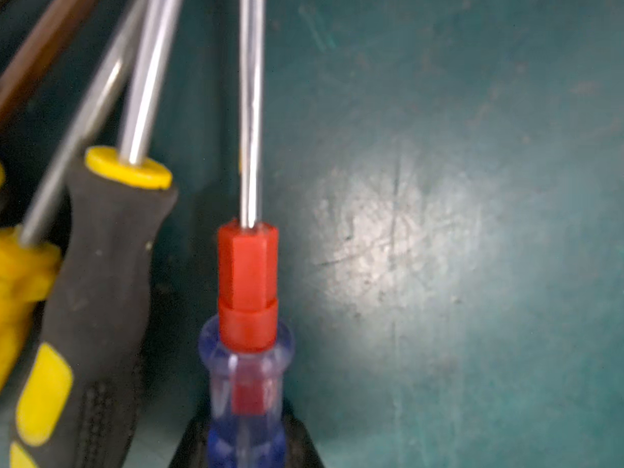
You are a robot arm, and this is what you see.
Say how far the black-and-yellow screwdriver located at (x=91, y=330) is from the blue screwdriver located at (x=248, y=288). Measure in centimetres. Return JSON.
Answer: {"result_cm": 3.0}
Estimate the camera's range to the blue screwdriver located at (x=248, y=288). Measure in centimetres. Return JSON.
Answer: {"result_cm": 6.7}
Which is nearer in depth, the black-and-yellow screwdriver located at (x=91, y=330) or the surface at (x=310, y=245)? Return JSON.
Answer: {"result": "black-and-yellow screwdriver located at (x=91, y=330)"}
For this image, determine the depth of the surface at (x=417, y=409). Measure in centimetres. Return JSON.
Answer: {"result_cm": 9.9}
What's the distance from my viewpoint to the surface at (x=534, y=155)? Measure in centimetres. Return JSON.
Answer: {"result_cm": 8.4}
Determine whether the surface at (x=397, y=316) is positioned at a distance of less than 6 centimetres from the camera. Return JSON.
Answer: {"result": false}
